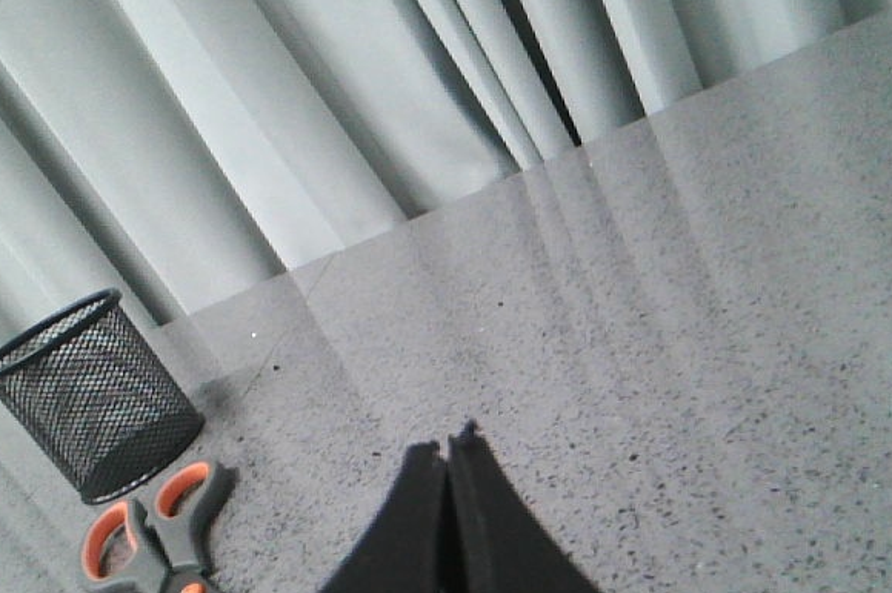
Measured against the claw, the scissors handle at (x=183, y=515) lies left.
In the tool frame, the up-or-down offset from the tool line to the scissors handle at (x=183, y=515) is 15 cm down.
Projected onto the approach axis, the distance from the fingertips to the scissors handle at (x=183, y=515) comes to 20 cm.
